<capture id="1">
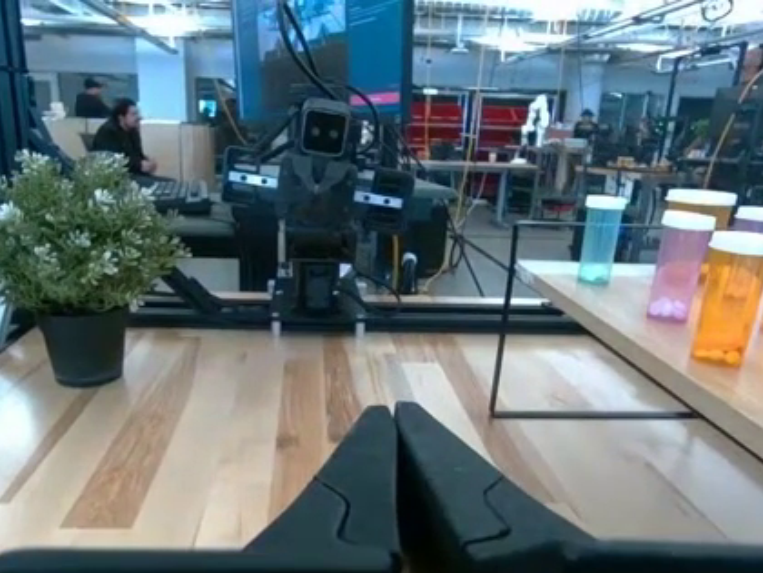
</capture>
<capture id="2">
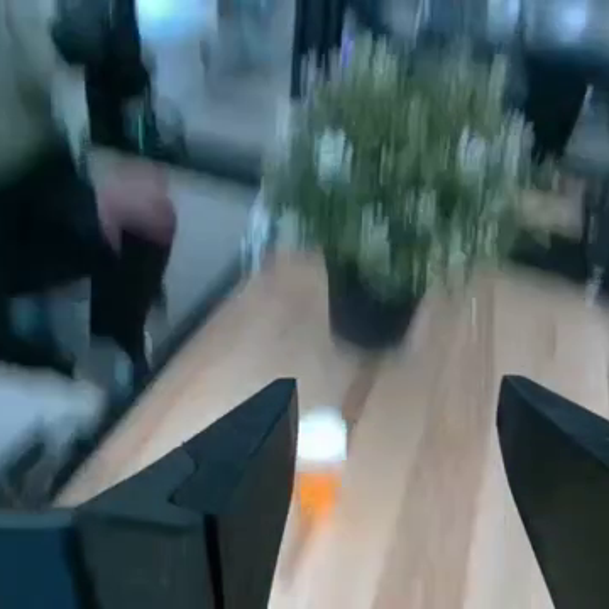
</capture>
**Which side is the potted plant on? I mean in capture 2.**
Right.

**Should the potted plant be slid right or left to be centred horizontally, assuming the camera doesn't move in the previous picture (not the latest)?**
Right.

